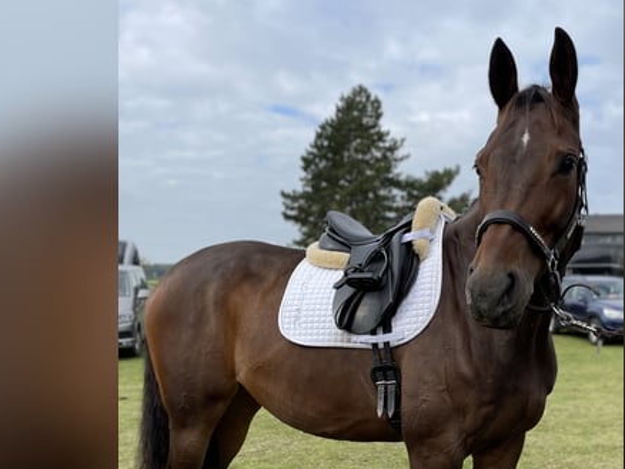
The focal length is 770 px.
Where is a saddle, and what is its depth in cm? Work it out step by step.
Position in the image: (375, 284)
Endpoints: (375, 235), (378, 415)
Apparent size = √((378 - 375)² + (415 - 235)²) = 180 px
Physical size ≈ 57.2 cm
Depth = focal length × physical size / apparent size = 770 × 57.2 / 180 = 244.7 cm
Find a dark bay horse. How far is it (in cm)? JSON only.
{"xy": [334, 388], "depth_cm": 259.0}
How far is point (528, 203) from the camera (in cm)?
195.6
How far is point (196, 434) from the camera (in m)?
2.856
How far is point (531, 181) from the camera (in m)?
1.954
